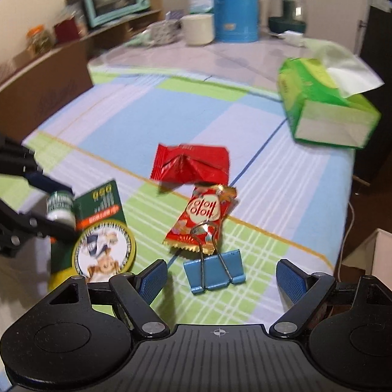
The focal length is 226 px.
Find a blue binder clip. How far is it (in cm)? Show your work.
Location: (214, 271)
Edge pixels: (202, 222), (218, 288)
Apparent size = √((218 - 202)² + (288 - 222)²) = 68 px
True size ≈ 5.4 cm
Depth = focal length × true size / apparent size = 226 × 5.4 / 68 = 17.9 cm
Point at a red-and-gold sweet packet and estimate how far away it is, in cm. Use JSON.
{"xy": [202, 217], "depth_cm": 18.7}
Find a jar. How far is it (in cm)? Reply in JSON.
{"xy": [58, 205], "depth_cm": 18.1}
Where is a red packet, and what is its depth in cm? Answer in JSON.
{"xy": [189, 164], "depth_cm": 21.3}
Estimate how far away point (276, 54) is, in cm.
43.6
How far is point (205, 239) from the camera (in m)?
0.175
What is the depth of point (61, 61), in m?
0.285
